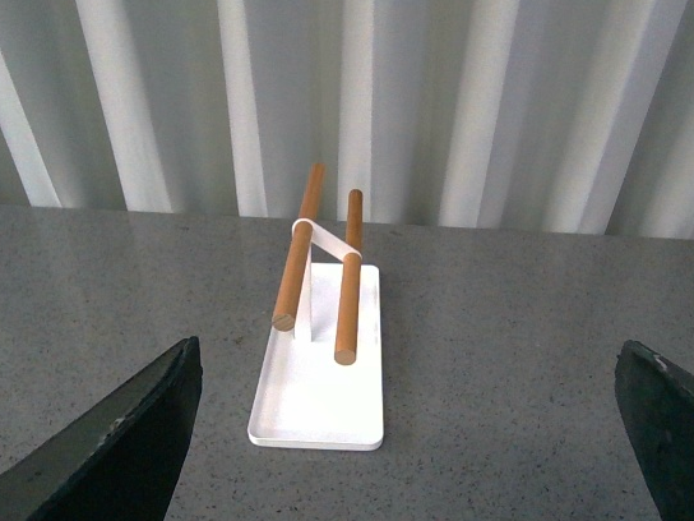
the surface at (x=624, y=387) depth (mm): 96
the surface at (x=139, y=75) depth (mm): 612
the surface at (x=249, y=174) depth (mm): 679
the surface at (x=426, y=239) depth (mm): 691
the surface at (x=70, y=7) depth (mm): 598
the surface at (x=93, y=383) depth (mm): 455
